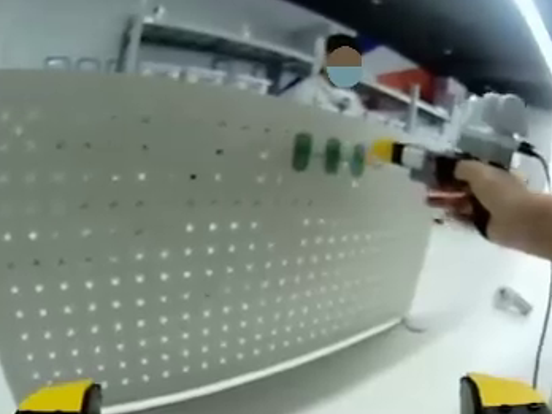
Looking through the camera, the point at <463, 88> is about 4611 millimeters away.
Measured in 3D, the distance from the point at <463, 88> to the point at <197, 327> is 5676 millimeters.
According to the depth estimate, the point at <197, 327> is 359 millimeters from the camera.
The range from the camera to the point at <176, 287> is 333 millimeters.
